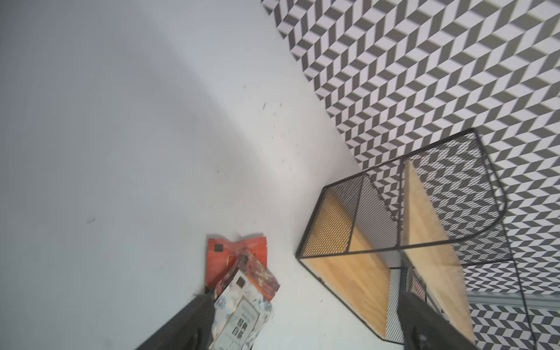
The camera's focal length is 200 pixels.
<question>Which has more distance from the camera: the spot at <149, 81> or the spot at <129, 250>? Reply in plain English.</question>
<answer>My answer is the spot at <149, 81>.</answer>
<question>Which has more distance from the camera: the spot at <411, 105> or the spot at <171, 154>? Reply in plain English.</question>
<answer>My answer is the spot at <411, 105>.</answer>
<question>Which has more distance from the camera: the spot at <72, 34> or the spot at <503, 85>? Reply in plain English.</question>
<answer>My answer is the spot at <503, 85>.</answer>
<question>What's the length of the vector from the spot at <72, 34> to the spot at <129, 250>? Roughly is fine. Reply in plain English.</question>
<answer>They're about 21 cm apart.</answer>
<question>Tell me how far into the scene the spot at <103, 11> sits, measured from the camera. Roughly is fine. Reply in plain English.</question>
<answer>Somewhere near 23 cm.</answer>
